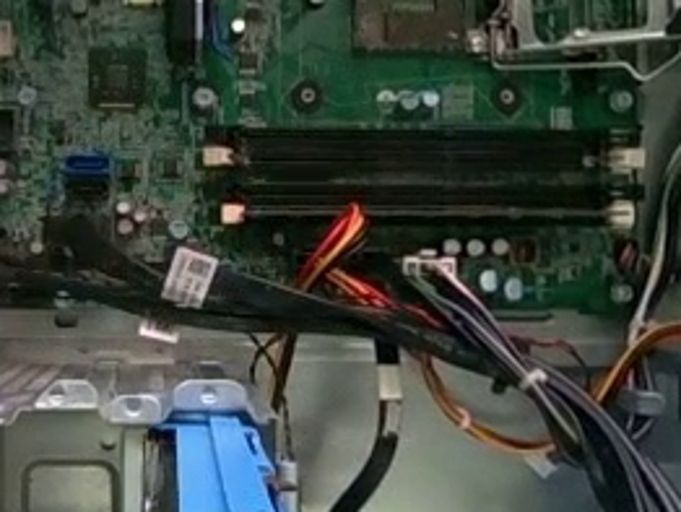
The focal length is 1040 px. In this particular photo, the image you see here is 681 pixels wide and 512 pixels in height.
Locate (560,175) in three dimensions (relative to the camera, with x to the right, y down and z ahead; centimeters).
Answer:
(7.9, -3.0, 39.9)

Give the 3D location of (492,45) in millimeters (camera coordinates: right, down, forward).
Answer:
(55, -78, 399)

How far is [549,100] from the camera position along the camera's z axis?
406 millimetres

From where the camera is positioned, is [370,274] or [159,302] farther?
[370,274]

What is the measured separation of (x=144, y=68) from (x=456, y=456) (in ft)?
0.630

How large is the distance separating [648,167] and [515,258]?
0.068 meters

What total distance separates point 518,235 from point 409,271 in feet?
0.195

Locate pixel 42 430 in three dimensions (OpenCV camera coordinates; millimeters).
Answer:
(-113, 67, 383)

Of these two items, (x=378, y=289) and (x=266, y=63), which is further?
(x=266, y=63)

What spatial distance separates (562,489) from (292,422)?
10.9cm

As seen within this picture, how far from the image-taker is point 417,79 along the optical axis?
398mm

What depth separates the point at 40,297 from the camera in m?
0.369

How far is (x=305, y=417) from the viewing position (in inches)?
15.96

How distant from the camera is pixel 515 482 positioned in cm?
42.0

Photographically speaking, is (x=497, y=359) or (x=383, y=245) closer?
(x=497, y=359)

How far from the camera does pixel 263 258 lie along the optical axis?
1.261 ft

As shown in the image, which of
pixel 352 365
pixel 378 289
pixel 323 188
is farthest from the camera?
pixel 352 365

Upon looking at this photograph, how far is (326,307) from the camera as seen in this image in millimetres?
318

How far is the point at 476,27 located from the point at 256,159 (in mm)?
98

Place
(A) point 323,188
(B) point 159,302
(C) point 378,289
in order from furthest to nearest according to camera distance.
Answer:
(A) point 323,188 → (C) point 378,289 → (B) point 159,302

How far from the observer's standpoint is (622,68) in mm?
408

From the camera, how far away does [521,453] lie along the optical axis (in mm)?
398
